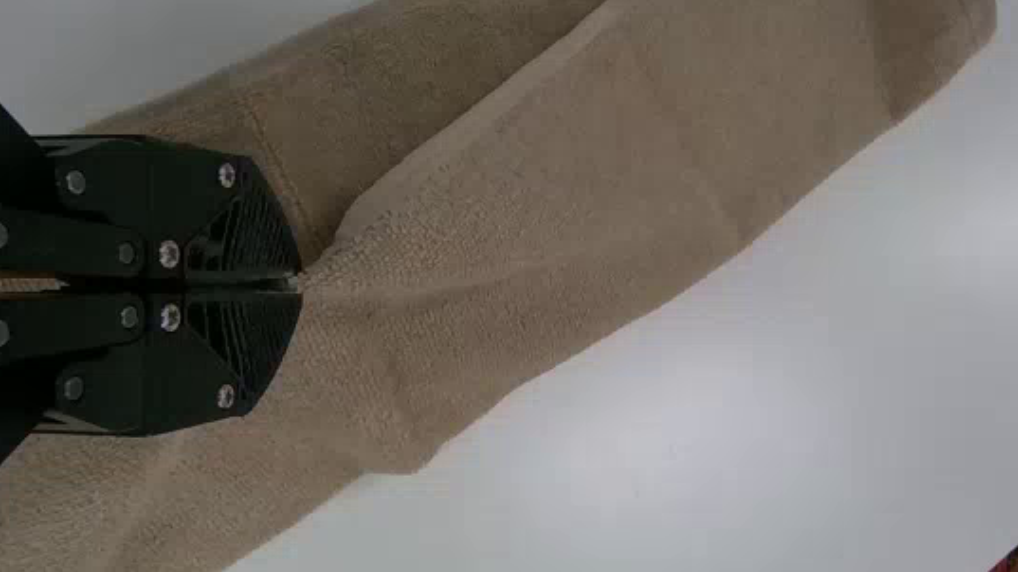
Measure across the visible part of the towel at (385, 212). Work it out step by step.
True span ≈ 17.7 cm
Opposite edges: (279, 45), (503, 397)
Span in the image = √((503 − 279)² + (397 − 45)²) = 417 px
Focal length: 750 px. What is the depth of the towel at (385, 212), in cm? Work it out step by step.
Distance from the camera = focal length × true span / span in the image = 750 × 17.7 / 417 = 31.8 cm
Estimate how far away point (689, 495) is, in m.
0.431
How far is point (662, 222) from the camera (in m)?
0.371
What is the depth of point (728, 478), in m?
0.446
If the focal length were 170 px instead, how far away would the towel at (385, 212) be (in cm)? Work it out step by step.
Distance from the camera = focal length × true span / span in the image = 170 × 17.7 / 417 = 7.2 cm
